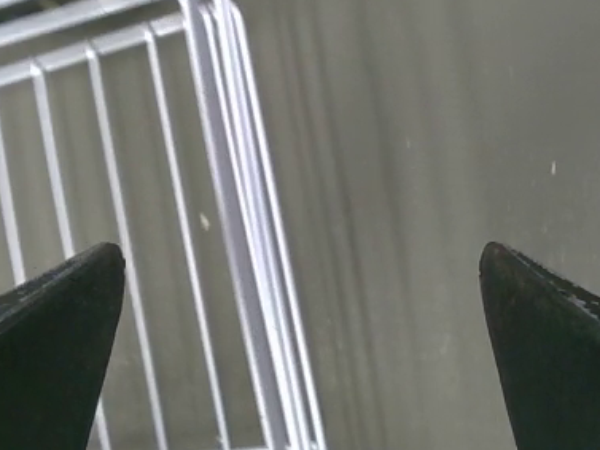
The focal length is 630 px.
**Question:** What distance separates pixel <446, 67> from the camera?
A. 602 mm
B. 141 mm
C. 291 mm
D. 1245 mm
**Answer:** C.

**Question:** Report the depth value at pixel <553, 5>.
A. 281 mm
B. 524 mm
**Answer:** A.

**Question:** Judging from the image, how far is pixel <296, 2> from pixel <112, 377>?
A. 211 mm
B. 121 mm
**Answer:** A.

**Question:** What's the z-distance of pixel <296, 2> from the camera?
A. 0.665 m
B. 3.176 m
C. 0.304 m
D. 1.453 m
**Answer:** C.

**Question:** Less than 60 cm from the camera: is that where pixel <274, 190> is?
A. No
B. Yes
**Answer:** B.

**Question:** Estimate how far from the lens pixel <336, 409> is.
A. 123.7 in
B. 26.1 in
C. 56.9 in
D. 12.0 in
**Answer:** D.

